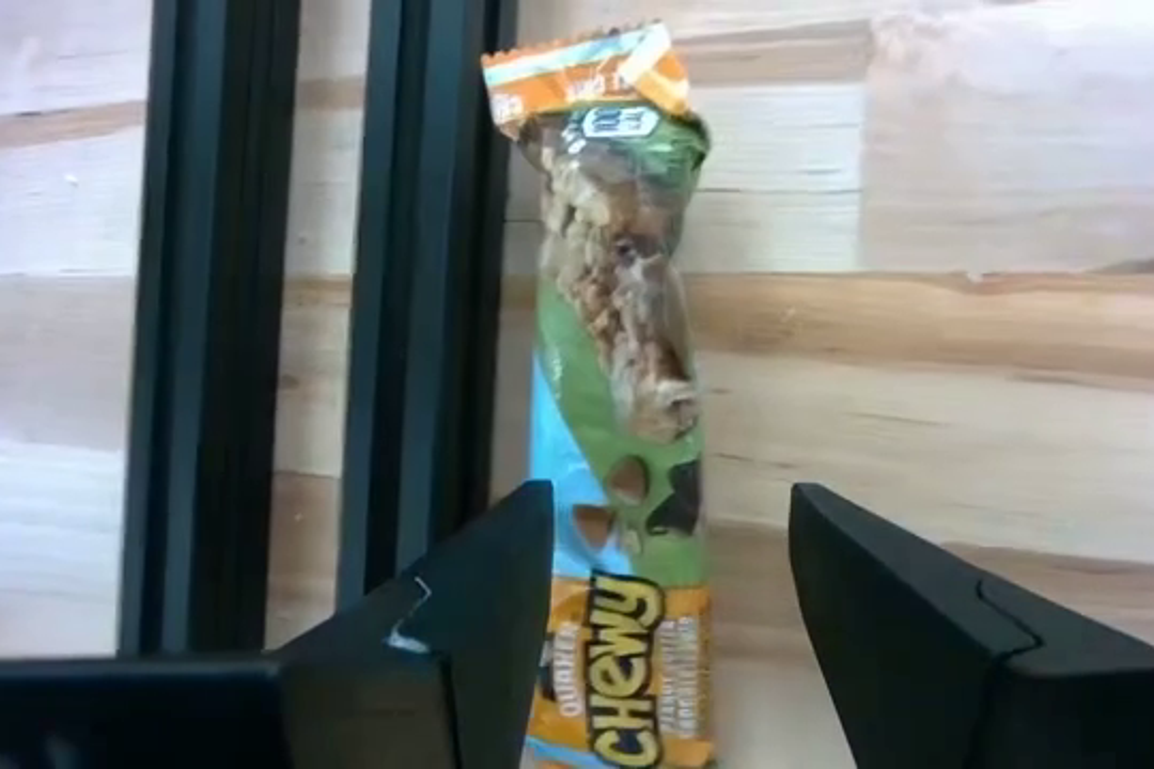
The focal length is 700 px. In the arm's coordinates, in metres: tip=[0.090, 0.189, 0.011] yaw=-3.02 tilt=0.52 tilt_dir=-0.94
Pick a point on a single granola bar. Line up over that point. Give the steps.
Single granola bar: pixel (614, 340)
Going straight down, the gripper lands at: (672, 511)
Gap right in the image: about -0.008 m
Gap up in the image: about 0.026 m
Image right, in the arm's axes = (cos(yaw), sin(yaw)) = (cos(-3.02), sin(-3.02)) = (-0.993, -0.121)
Image up, in the arm's axes = (-sin(yaw), cos(yaw)) = (0.121, -0.993)
Move = gap right * image right + gap up * image up = -0.008 * (-0.993, -0.121) + 0.026 * (0.121, -0.993) = (0.011, -0.025) m
New position = tip + move = (0.090, 0.189) + (0.011, -0.025) = (0.101, 0.164) m
Distance to move = sqrt(0.011^2 + (-0.025)^2) = 0.027 m
Already lined up (within 0.02 m)? 0.027 >= 0.02, so no
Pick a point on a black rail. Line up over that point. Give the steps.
Black rail: pixel (261, 321)
Going straight down, the gripper lands at: (672, 511)
Gap right in the image: about -0.090 m
Gap up in the image: about 0.037 m
Image right, in the arm's axes = (cos(yaw), sin(yaw)) = (cos(-3.02), sin(-3.02)) = (-0.993, -0.121)
Image up, in the arm's axes = (-sin(yaw), cos(yaw)) = (0.121, -0.993)
Move = gap right * image right + gap up * image up = -0.090 * (-0.993, -0.121) + 0.037 * (0.121, -0.993) = (0.094, -0.026) m
New position = tip + move = (0.090, 0.189) + (0.094, -0.026) = (0.184, 0.163) m
Distance to move = sqrt(0.094^2 + (-0.026)^2) = 0.098 m
Already lined up (within 0.02 m)? 0.098 >= 0.02, so no
